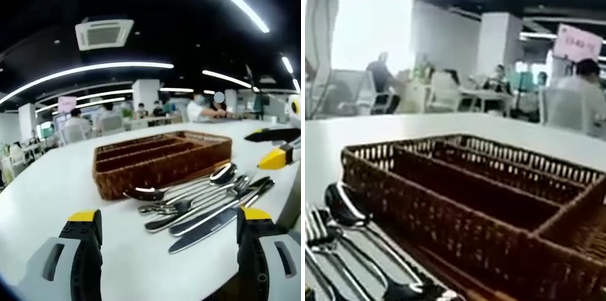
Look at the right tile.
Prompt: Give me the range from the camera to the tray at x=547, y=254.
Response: 0.18 meters.

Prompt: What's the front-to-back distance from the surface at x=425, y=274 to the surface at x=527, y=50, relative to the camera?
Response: 4.96 meters.

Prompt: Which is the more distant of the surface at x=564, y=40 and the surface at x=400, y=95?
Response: The surface at x=400, y=95.

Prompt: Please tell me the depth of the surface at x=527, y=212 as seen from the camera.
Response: 0.28 meters.

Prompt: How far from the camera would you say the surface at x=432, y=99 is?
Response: 3.63 meters.

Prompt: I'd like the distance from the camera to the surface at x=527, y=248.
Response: 0.19 meters.

